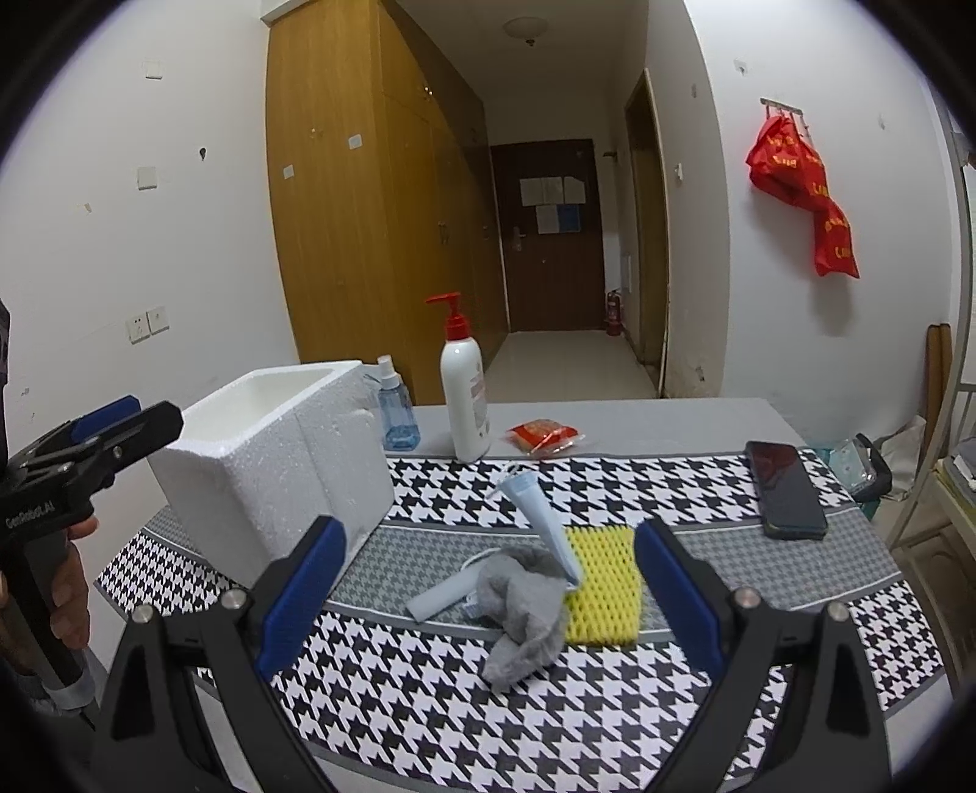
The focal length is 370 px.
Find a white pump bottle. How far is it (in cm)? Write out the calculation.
Pixel: (463, 396)
Edge pixels: (448, 293), (477, 459)
Size in pixels = √((477 - 448)² + (459 - 293)²) = 169 px
Real size ≈ 19.8 cm
Depth = focal length × real size / size in pixels = 370 × 19.8 / 169 = 43.3 cm
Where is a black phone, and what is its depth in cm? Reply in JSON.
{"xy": [786, 498], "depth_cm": 28.8}
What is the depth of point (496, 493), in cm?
39.3
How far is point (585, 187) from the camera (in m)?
3.13
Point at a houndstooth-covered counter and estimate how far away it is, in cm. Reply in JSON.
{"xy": [617, 719], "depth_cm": 16.3}
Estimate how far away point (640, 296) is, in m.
2.59
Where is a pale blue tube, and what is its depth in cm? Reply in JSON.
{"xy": [546, 524], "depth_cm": 23.2}
